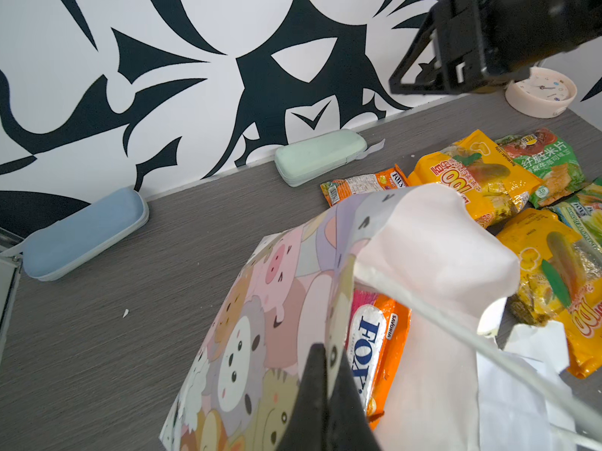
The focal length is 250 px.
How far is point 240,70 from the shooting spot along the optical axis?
0.415 metres

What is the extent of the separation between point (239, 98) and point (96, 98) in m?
0.201

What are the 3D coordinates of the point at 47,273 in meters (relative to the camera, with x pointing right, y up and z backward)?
(-0.375, -0.066, -0.419)

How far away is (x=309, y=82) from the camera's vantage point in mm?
464

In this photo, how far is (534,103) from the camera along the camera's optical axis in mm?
486

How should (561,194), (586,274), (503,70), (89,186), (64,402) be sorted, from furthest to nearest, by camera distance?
(89,186) > (561,194) > (64,402) > (586,274) > (503,70)

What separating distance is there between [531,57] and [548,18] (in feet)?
0.083

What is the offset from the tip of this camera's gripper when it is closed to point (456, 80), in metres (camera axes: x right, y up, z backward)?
(0.120, 0.159, -0.096)

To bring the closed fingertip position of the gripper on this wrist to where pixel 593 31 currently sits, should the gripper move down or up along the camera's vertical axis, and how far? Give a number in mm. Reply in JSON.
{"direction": "up", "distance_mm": 166}

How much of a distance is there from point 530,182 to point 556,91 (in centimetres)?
32.1

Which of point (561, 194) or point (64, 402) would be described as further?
point (561, 194)

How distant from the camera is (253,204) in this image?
47.4 centimetres

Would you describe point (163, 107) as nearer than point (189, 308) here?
No

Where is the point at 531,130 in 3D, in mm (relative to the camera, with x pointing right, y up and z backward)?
(491, 189, -484)

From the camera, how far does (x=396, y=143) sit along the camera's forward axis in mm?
508

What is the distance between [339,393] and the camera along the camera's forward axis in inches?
2.76

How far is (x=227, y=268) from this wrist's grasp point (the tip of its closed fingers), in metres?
0.347

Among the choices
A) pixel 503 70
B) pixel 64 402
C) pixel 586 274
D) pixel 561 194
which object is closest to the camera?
pixel 503 70

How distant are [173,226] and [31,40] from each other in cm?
27.0

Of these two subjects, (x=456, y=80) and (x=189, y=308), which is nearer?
(x=456, y=80)

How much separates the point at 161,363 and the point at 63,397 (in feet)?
0.392

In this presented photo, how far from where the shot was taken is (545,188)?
39.2cm

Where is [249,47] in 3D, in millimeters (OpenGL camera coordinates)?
(-78, 262, -394)

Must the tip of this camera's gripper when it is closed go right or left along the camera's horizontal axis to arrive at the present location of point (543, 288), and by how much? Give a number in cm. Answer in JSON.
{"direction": "right", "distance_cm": 29.3}

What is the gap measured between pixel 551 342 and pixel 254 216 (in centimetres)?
45.0

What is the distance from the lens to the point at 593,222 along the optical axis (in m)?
0.345

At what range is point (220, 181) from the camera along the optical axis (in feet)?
1.670
